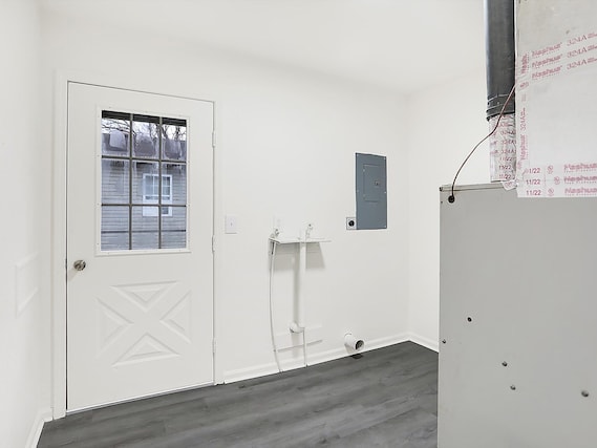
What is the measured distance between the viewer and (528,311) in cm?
86

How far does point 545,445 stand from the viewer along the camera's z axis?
2.69 ft

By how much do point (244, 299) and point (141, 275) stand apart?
77 cm

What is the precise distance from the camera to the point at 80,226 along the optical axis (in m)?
2.20

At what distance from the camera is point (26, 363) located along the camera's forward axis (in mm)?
1831

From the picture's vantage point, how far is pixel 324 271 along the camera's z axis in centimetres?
305

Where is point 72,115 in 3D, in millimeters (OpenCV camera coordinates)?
(-1409, -676, 2176)

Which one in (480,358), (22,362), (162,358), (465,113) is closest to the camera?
(480,358)

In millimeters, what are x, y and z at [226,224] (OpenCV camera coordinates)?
(-545, 0, 2612)

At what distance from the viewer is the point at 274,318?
2.82 meters

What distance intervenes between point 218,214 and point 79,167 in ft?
3.03

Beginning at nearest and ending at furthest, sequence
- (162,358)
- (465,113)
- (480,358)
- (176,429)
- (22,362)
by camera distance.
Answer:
(480,358) < (22,362) < (176,429) < (162,358) < (465,113)

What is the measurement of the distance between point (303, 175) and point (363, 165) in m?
0.66

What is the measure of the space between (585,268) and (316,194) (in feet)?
7.60

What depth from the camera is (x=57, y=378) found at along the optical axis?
2151 millimetres

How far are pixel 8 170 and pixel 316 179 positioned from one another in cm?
204

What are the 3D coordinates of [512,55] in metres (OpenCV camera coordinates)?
(0.58, -0.46, 0.93)

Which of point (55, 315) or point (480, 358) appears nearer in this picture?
point (480, 358)

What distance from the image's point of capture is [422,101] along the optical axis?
134 inches

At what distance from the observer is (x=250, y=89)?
2701 mm

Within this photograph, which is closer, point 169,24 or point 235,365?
point 169,24

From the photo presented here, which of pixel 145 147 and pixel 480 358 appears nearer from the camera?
pixel 480 358

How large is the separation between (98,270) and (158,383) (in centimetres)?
89
